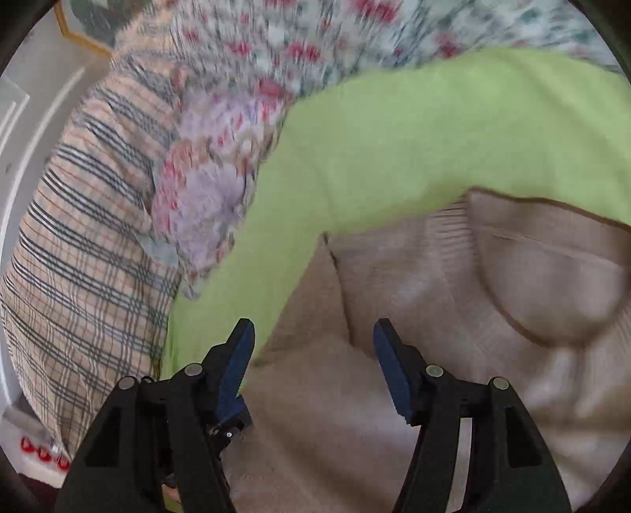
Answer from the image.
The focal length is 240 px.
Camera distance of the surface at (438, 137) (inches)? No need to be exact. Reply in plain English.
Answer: The camera sees the surface at (438, 137) at a depth of 6in.
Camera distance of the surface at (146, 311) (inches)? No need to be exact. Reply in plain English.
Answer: The camera sees the surface at (146, 311) at a depth of 19in.
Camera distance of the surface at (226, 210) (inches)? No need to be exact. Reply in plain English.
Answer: The camera sees the surface at (226, 210) at a depth of 17in.
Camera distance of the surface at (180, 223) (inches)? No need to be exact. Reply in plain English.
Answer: The camera sees the surface at (180, 223) at a depth of 17in.
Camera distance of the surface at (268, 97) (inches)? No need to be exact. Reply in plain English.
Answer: The camera sees the surface at (268, 97) at a depth of 14in.
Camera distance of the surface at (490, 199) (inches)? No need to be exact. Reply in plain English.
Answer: The camera sees the surface at (490, 199) at a depth of 5in.
